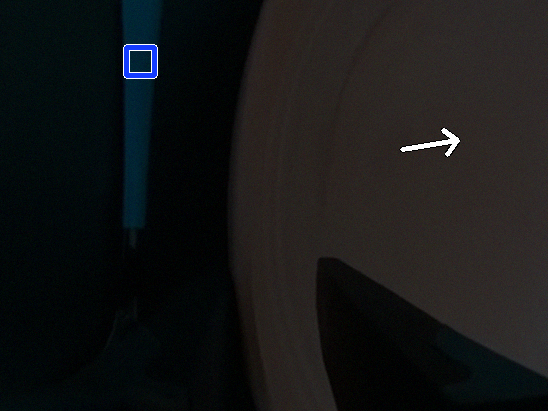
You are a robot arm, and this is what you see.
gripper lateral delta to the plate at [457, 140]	5.4 cm right
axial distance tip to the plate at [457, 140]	3.8 cm
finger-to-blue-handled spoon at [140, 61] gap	5.6 cm
